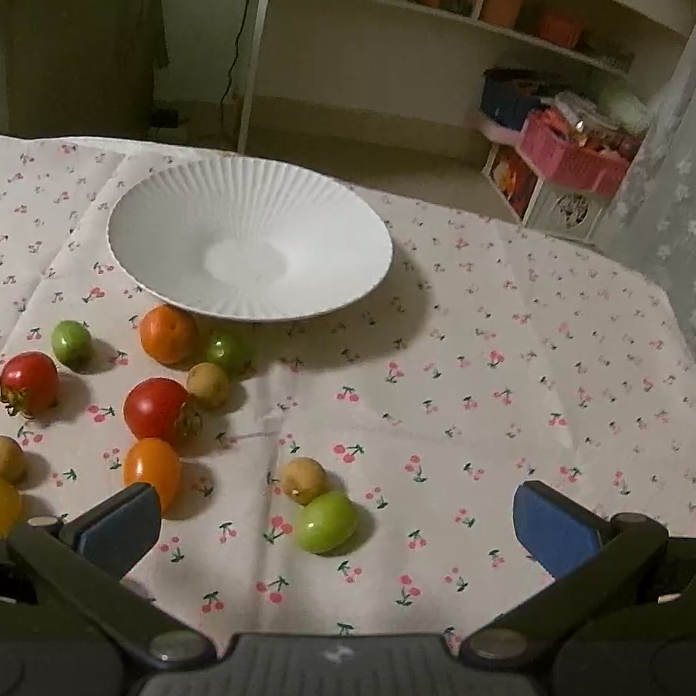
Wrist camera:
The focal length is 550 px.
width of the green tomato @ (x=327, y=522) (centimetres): 3.4
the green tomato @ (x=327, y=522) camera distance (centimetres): 26.4
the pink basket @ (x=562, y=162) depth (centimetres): 111.6
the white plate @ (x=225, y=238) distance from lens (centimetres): 42.7
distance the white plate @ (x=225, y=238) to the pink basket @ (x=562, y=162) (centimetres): 98.5
